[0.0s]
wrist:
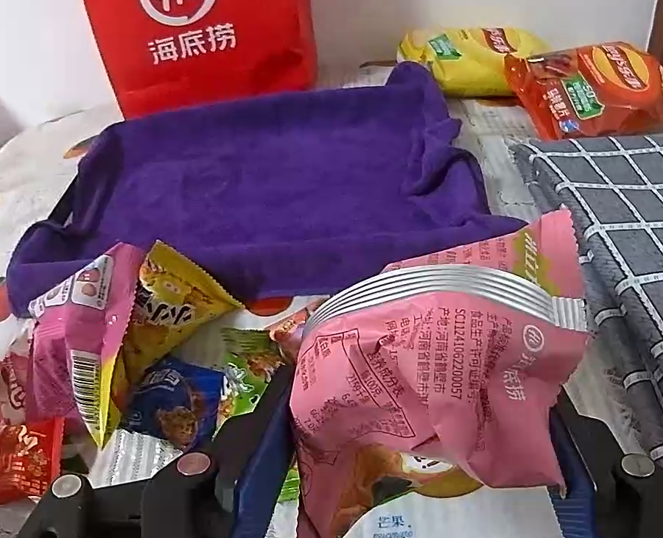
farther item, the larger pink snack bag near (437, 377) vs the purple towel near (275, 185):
The purple towel
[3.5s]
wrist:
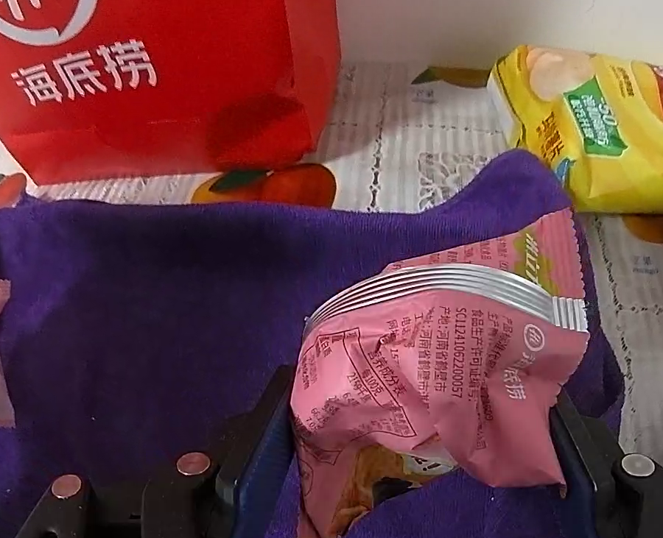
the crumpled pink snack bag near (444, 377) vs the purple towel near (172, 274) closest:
The crumpled pink snack bag
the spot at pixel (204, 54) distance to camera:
17.5 centimetres
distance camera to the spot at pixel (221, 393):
18.6 centimetres
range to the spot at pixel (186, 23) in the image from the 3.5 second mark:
16.0 centimetres
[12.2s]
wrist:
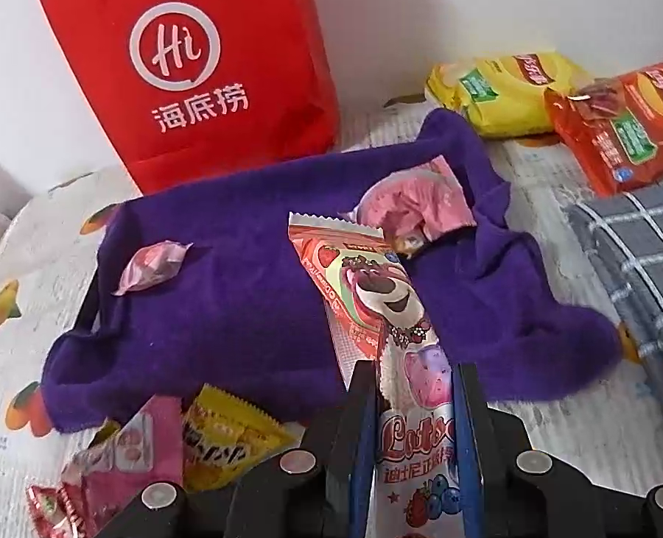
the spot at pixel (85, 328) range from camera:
31.7 centimetres
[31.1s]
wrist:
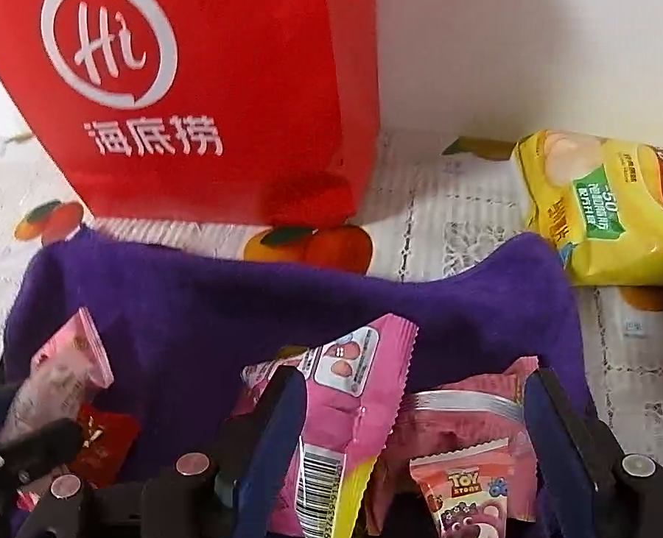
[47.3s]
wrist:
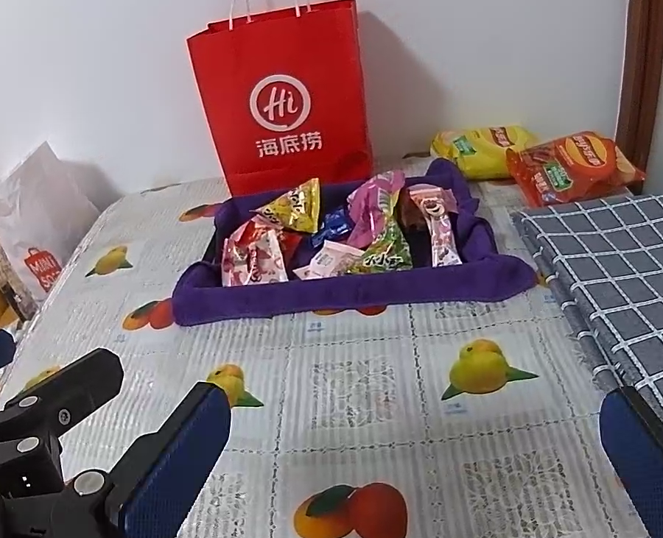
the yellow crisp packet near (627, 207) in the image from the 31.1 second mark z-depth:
21.7 centimetres
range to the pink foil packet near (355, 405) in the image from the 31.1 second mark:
15.8 centimetres
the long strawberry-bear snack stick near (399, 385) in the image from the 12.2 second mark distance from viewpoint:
10.6 centimetres
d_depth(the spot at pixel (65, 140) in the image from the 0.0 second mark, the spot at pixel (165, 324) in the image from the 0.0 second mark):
26.8 centimetres
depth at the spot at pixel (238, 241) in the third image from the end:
37.4 centimetres
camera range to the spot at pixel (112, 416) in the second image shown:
18.6 centimetres
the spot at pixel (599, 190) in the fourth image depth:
22.0 centimetres
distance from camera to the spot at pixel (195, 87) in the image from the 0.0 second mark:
43.8 centimetres
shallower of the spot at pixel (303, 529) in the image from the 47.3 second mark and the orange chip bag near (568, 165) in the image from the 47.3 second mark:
The spot at pixel (303, 529) in the image from the 47.3 second mark
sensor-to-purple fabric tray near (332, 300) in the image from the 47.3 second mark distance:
46.6 centimetres
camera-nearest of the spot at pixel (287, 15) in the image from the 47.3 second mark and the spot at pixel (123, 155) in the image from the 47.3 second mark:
The spot at pixel (287, 15) in the image from the 47.3 second mark
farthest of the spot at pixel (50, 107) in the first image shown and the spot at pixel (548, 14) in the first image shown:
The spot at pixel (50, 107) in the first image shown
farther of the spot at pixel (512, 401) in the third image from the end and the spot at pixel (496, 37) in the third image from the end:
The spot at pixel (496, 37) in the third image from the end
